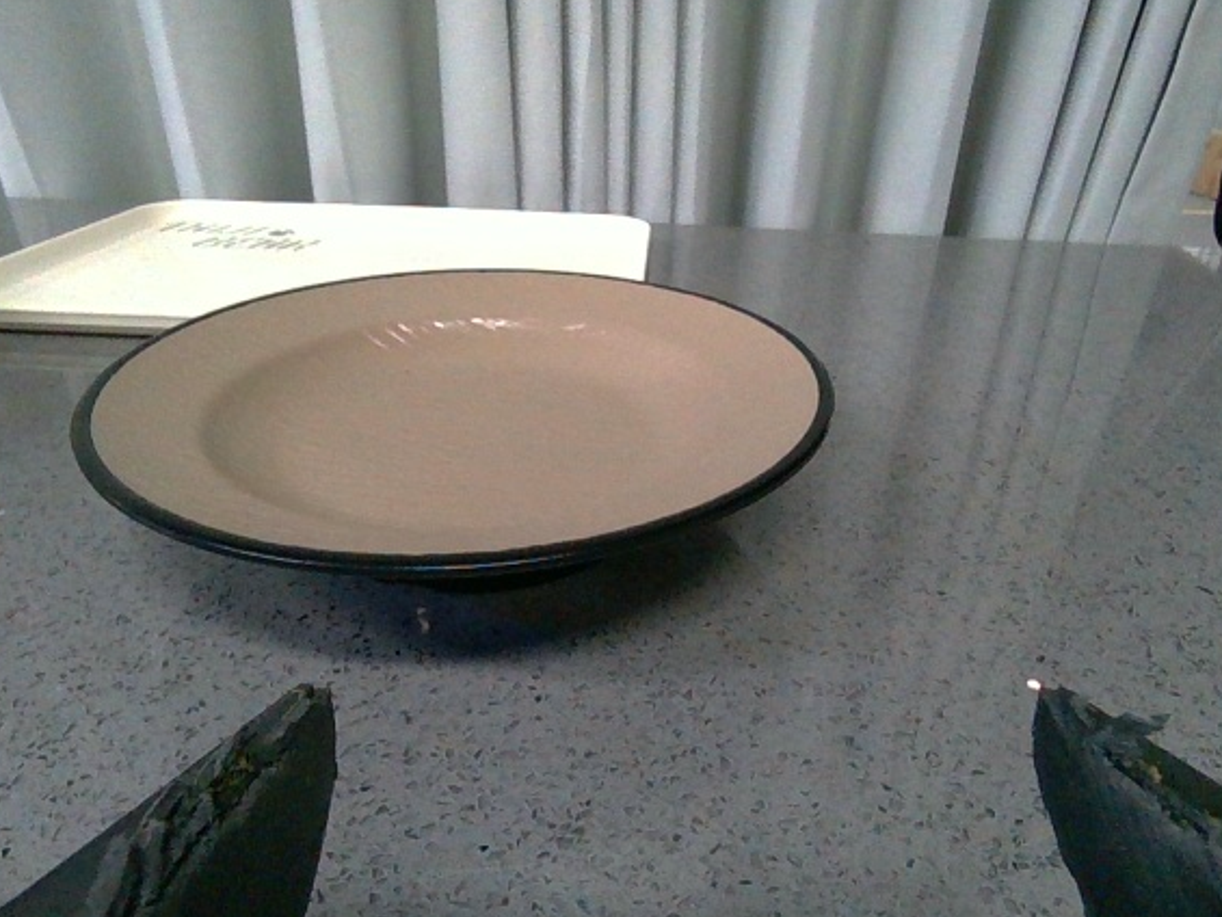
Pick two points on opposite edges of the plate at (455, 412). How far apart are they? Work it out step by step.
Actual size: about 20.3 cm
Opposite edges: (72, 427), (827, 427)
Size in pixels = 827 - 72 = 755 px
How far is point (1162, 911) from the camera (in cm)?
8.0
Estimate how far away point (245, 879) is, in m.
0.079
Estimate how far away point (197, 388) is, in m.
0.270
